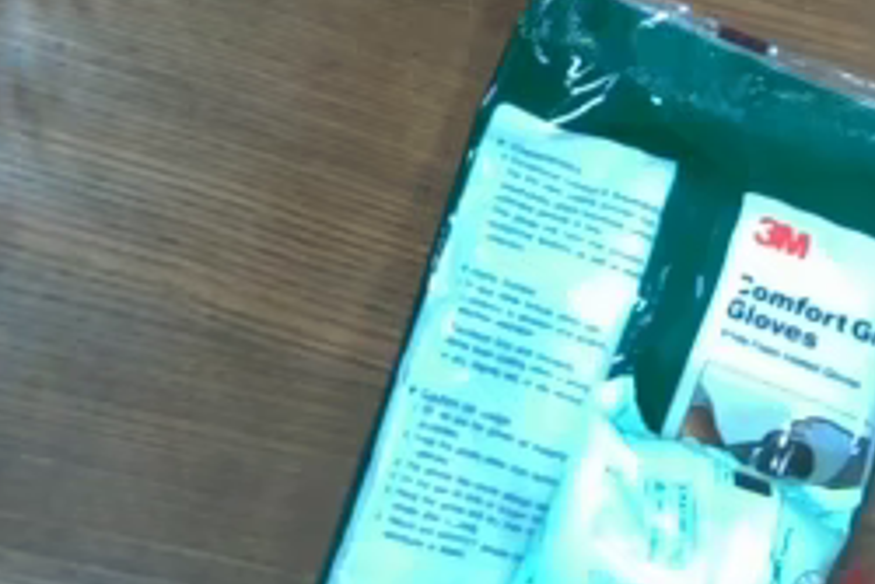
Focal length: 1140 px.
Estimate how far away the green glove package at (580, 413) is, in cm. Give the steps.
Physical span: about 12.4 cm
Edges: (404, 354), (854, 507)
Span in the image = sqrt((854 - 404)^2 + (507 - 354)^2) = 475 px
Distance = focal length * physical span / span in the image = 1140 * 12.4 / 475 = 29.8 cm
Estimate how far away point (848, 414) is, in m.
0.301
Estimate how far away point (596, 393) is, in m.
0.292
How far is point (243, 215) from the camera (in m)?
0.303
